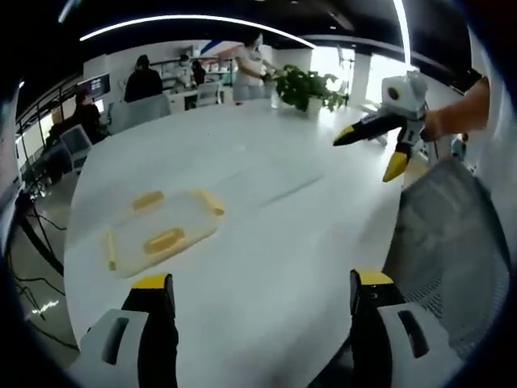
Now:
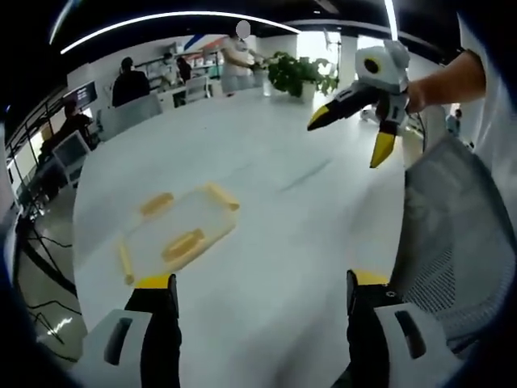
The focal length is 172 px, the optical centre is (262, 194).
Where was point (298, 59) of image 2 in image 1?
[307, 73]
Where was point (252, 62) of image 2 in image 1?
[264, 73]
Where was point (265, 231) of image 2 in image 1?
[246, 238]
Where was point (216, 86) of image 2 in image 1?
[228, 93]
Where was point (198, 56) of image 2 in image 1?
[213, 61]
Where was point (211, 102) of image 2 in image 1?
[220, 108]
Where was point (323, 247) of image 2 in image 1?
[303, 261]
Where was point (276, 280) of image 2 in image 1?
[249, 288]
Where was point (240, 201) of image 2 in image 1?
[226, 207]
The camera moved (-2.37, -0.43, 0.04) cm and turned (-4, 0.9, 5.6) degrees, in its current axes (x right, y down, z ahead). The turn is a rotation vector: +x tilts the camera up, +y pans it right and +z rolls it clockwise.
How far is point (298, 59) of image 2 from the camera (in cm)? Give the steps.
Same point in image 1: (307, 73)
Lens distortion: too large to triangulate
Depth by eye ~ 66.3 cm
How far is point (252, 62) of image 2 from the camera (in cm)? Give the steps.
Same point in image 1: (264, 73)
Lens distortion: too large to triangulate
Depth by eye ~ 130.3 cm
